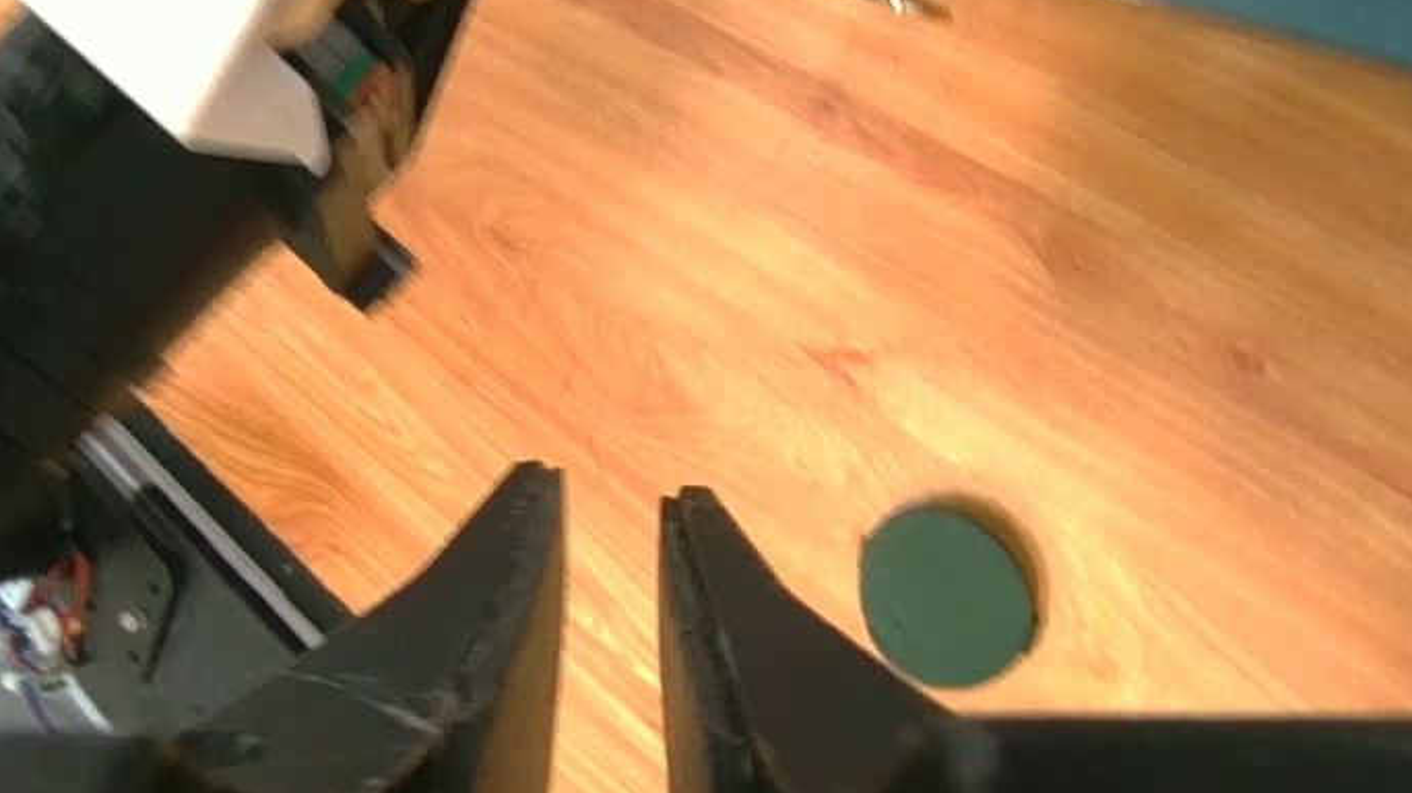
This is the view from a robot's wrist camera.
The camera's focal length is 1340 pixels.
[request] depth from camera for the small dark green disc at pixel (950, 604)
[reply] 14.6 inches
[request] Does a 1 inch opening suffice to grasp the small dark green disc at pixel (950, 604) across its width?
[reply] no
